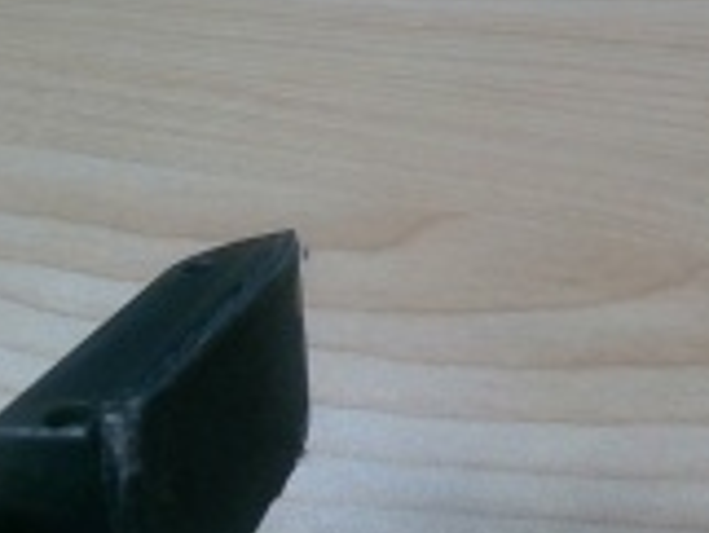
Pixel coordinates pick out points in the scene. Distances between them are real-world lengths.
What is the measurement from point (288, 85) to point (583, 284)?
0.091 m

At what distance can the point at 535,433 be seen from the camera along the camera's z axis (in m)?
0.147

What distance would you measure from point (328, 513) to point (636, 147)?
0.316 feet

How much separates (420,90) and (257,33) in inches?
1.96

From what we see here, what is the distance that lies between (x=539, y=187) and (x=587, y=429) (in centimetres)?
5.8

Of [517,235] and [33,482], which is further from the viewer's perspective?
[517,235]

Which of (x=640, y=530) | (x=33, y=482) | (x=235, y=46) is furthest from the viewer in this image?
(x=235, y=46)

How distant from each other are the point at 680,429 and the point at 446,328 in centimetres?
4.4

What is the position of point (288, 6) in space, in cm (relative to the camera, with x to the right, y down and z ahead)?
(-1.5, -6.6, 25.1)

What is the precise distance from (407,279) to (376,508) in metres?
0.046

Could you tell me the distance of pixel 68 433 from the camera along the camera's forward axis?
0.225ft

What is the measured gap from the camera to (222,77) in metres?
0.233

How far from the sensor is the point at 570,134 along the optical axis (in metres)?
0.196

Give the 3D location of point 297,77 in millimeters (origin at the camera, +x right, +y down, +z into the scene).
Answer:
(-12, -44, 228)

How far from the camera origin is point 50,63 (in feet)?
0.814

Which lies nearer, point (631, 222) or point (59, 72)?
point (631, 222)

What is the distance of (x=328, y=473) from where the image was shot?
0.150 metres

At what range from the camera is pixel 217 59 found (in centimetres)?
23.8

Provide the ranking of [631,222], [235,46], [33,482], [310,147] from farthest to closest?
[235,46] → [310,147] → [631,222] → [33,482]

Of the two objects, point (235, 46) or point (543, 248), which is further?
point (235, 46)

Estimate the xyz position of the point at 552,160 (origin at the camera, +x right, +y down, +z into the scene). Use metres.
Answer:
(0.040, -0.022, 0.191)

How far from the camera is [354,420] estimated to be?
156 millimetres

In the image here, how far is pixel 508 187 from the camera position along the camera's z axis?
0.617ft
